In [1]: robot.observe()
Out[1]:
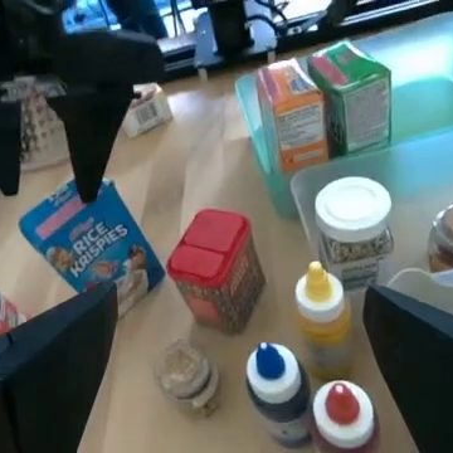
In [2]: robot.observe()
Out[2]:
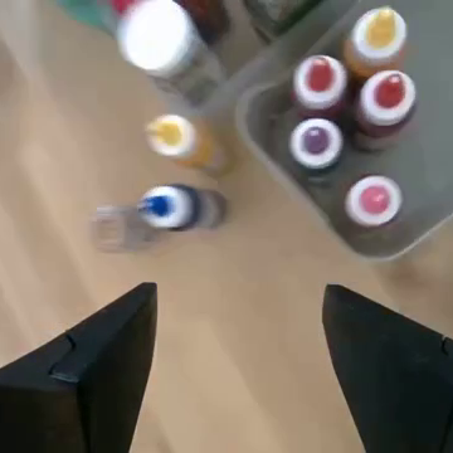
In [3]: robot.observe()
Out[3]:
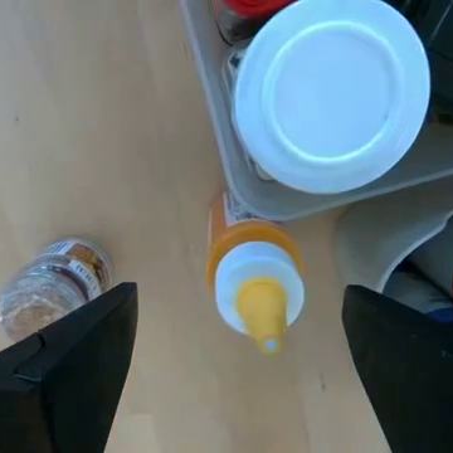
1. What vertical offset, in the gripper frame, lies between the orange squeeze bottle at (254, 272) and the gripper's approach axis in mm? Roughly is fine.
2 mm up
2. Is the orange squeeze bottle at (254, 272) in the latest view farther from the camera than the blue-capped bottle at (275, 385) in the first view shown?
no
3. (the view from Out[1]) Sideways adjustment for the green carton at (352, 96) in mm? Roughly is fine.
107 mm right
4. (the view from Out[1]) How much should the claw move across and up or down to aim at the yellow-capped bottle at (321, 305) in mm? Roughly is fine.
58 mm right; 64 mm down
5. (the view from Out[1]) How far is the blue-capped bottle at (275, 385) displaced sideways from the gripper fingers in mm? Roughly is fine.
27 mm right
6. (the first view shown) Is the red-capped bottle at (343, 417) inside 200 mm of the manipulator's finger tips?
yes
